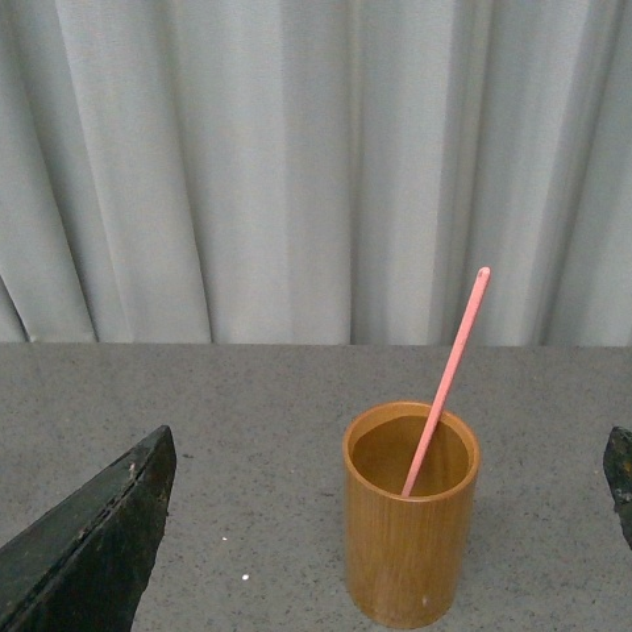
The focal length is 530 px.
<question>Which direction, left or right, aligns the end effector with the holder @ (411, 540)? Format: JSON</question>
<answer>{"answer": "right"}</answer>
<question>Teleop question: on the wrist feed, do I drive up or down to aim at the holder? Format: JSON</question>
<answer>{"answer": "down"}</answer>
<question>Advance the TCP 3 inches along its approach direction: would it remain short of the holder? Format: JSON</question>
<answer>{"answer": true}</answer>
